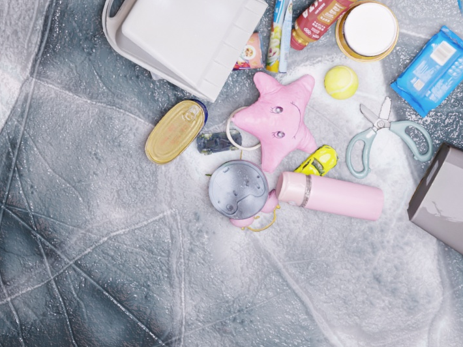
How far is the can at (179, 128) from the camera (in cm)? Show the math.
Opposite edges: (202, 103), (149, 159)
Real size across the line of sight ≈ 15.3 cm
Size in the image = √((202 − 149)² + (159 − 103)²) = 77 px
Focal length ≈ 600 px
Distance = focal length × real size / size in the image = 600 × 15.3 / 77 = 119.2 cm
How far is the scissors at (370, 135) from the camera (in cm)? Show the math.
Opposite edges: (345, 160), (431, 138)
Real size across the line of sight ≈ 17.2 cm
Size in the image = √((431 − 345)² + (160 − 138)²) = 89 px
Distance = focal length × real size / size in the image = 600 × 17.2 / 89 = 116.0 cm
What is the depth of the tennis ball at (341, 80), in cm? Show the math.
Opposite edges: (323, 82), (358, 82)
Real size across the line of sight ≈ 6.6 cm
Size in the image = 358 − 323 = 35 px
Distance = focal length × real size / size in the image = 600 × 6.6 / 35 = 113.1 cm
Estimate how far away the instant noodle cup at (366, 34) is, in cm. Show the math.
Opposite edges: (335, 30), (398, 30)
Real size across the line of sight ≈ 11.5 cm
Size in the image = 398 − 335 = 63 px
Distance = focal length × real size / size in the image = 600 × 11.5 / 63 = 109.5 cm
